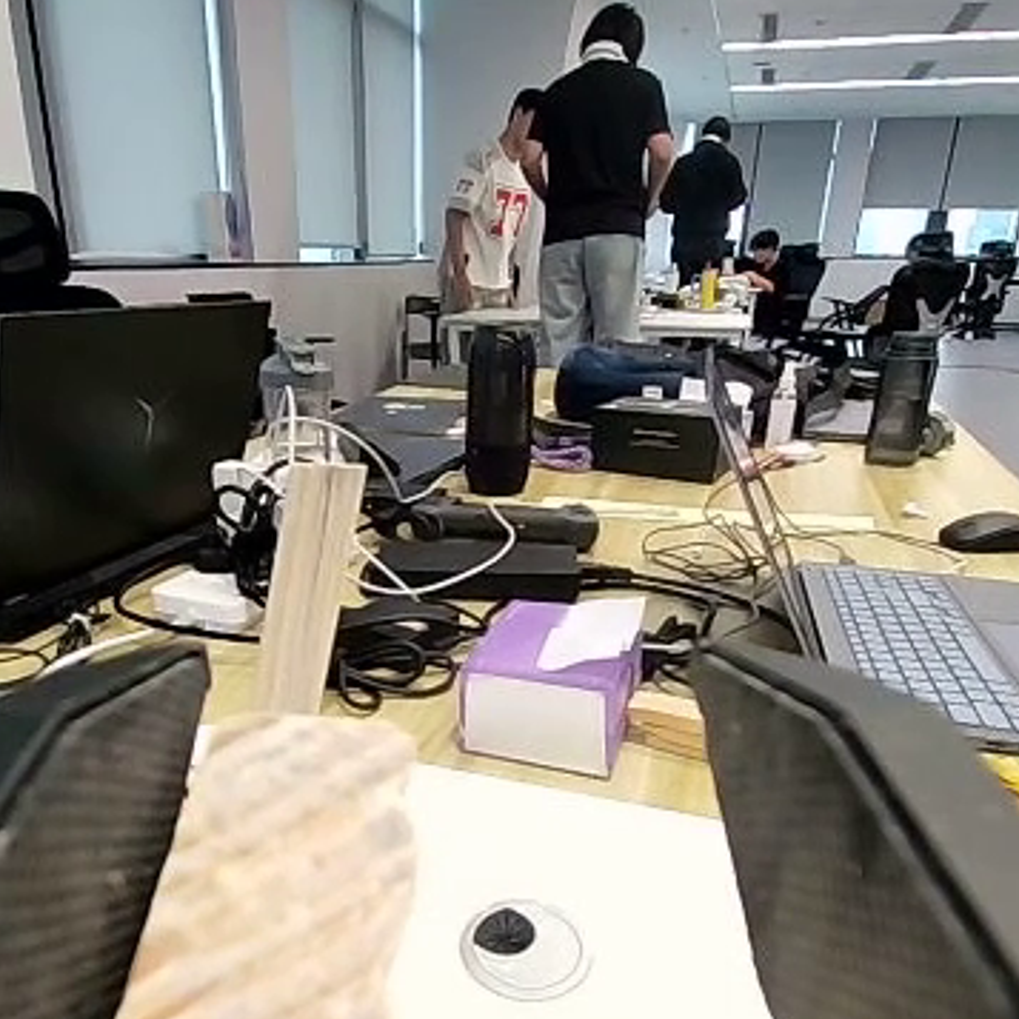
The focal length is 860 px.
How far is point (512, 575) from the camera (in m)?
0.779
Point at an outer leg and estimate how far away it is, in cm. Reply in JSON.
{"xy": [249, 960], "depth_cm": 7.7}
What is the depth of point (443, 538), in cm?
91.5
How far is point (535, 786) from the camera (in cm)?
50.0
